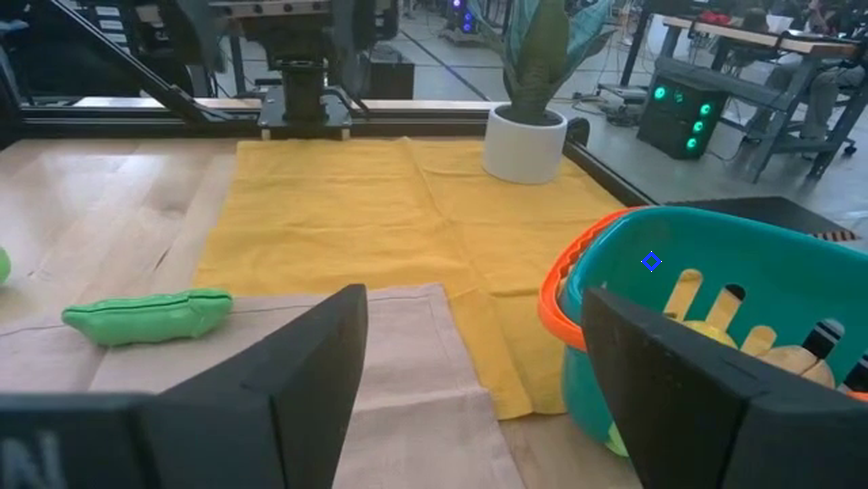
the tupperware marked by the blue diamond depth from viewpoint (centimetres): 30.7
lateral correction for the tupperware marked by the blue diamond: right
